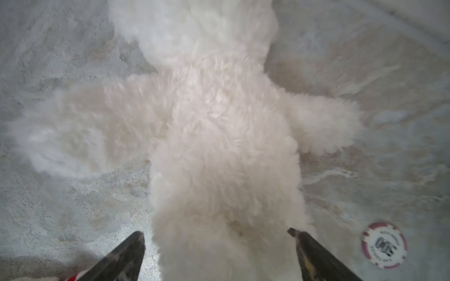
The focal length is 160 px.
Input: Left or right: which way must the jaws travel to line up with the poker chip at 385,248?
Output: right
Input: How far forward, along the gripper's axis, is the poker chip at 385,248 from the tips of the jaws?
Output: 0.036 metres
